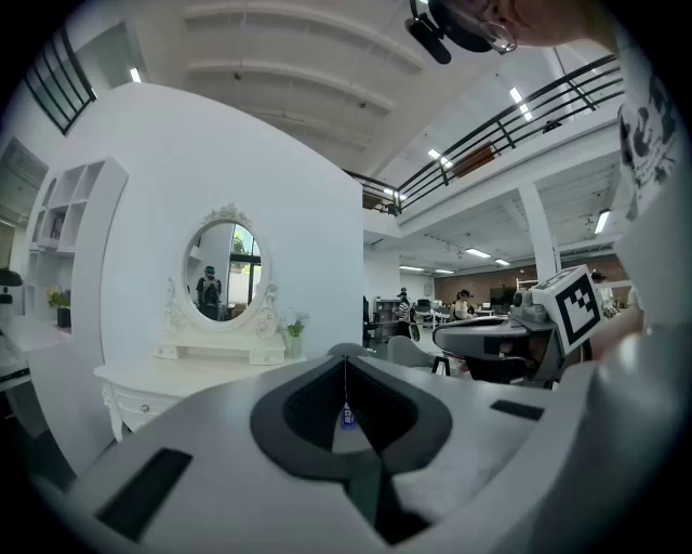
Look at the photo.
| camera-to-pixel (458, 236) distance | 3.59 m. |
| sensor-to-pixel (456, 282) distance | 4.93 m. |
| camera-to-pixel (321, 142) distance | 3.35 m. |
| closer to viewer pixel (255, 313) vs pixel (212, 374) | Pixel (212, 374). |
